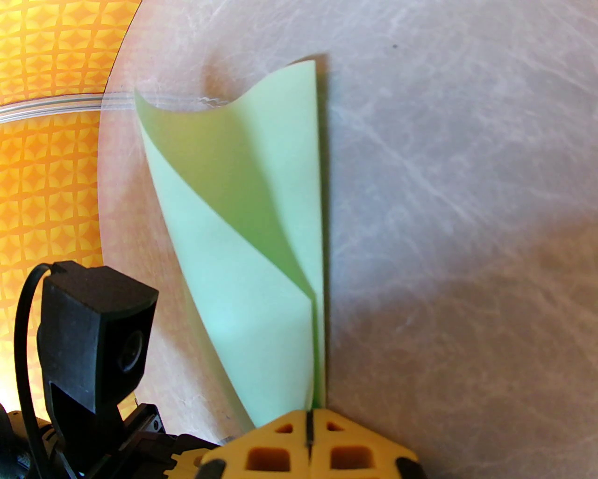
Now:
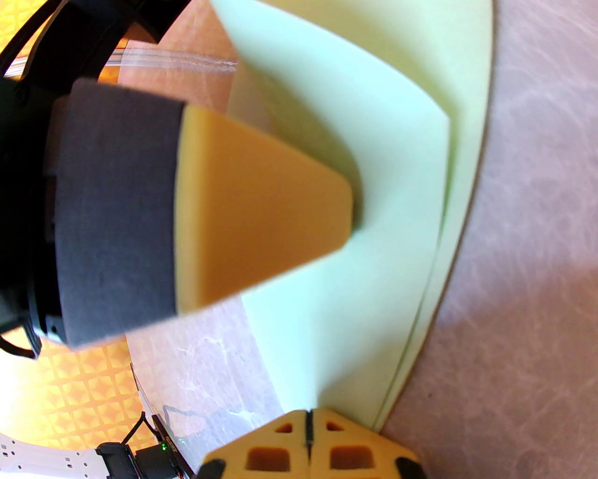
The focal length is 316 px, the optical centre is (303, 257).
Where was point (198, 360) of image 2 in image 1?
[197, 412]
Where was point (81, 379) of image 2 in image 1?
hidden
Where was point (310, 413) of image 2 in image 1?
on the gripper
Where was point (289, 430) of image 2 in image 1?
on the gripper
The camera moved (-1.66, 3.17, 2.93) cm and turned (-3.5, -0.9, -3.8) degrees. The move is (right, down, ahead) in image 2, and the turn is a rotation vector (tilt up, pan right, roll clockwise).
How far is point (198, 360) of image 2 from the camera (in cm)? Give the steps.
Match in image 1: (197, 412)
Lens distortion: too large to triangulate
Depth ≈ 17.2 cm
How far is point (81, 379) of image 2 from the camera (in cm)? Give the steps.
Match in image 1: hidden, so can't triangulate
Depth ≈ 53.7 cm
